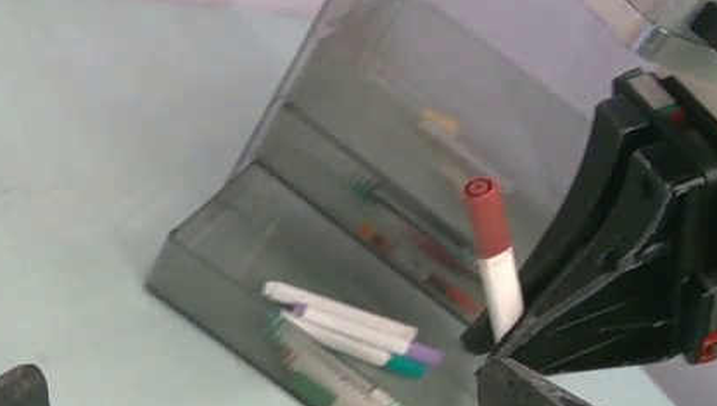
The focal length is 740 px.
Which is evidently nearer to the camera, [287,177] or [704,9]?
[704,9]

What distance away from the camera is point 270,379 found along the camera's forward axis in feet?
1.542

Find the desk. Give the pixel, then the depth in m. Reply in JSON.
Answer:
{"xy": [52, 183], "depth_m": 0.493}

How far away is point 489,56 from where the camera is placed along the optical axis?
56.5 centimetres

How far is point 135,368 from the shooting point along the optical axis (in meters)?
0.418

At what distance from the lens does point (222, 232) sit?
55.0cm

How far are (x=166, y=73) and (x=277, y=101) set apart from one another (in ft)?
0.687

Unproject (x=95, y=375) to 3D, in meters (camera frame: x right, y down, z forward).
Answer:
(-0.149, 0.097, 0.399)

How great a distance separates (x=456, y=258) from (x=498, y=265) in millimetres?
234

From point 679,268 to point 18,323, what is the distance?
33.1cm

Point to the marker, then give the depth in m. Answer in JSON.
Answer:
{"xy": [489, 244], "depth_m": 0.274}

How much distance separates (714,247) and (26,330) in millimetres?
338

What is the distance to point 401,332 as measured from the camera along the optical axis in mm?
542

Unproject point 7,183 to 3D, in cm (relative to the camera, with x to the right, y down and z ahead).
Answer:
(-23.2, -1.3, 47.1)

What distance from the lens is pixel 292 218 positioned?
0.545 m

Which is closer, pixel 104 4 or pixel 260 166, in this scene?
pixel 260 166

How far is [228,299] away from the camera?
0.448 m

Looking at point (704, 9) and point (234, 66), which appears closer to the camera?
point (704, 9)

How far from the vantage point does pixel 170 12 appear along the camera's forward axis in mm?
765
